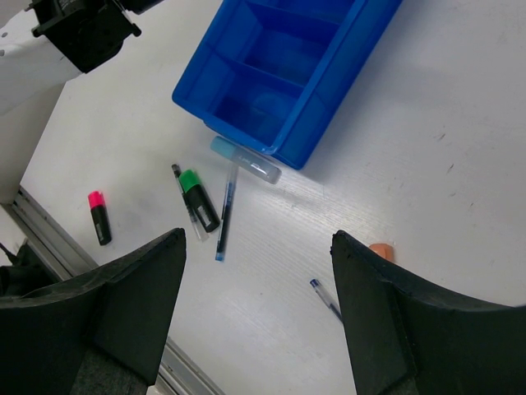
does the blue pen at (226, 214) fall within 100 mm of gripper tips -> Nope
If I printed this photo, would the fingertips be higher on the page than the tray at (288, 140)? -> Nope.
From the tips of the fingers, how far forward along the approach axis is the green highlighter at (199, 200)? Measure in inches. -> The green highlighter at (199, 200) is 8.7 in ahead.
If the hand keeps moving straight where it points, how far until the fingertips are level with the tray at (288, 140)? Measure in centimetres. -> Something like 20.3 cm.
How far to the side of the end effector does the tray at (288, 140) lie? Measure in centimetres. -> 2.5 cm right, roughly.
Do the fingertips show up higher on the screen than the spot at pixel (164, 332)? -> Yep.
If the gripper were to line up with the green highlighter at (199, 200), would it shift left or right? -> Left!
